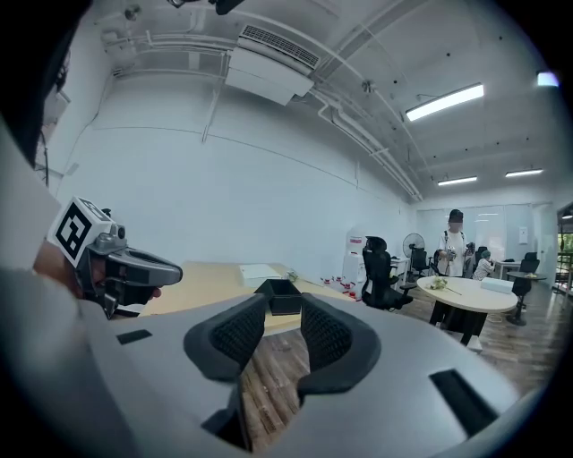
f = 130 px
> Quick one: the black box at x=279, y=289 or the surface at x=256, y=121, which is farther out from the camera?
the surface at x=256, y=121
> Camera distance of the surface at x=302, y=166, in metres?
roughly 1.835 m
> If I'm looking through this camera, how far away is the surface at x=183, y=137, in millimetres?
roughly 1131 mm
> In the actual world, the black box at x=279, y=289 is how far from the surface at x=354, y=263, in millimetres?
roughly 1734 mm
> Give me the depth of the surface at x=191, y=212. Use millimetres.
roughly 1193 mm
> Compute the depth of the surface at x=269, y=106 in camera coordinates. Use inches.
roughly 64.5 in
